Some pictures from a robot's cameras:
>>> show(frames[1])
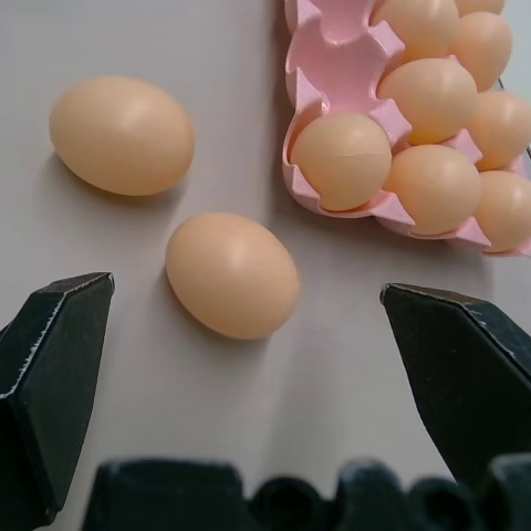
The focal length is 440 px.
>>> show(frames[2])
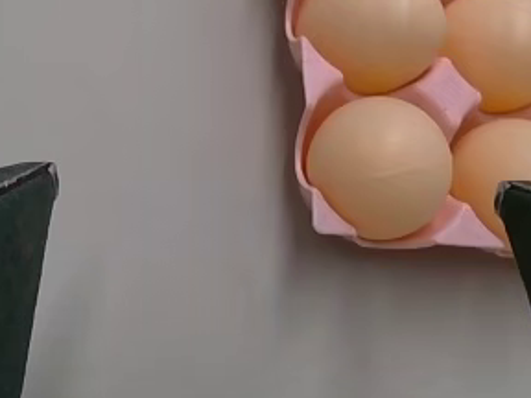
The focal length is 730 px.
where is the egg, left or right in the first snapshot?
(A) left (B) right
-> (A) left
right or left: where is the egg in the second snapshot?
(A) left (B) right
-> (B) right
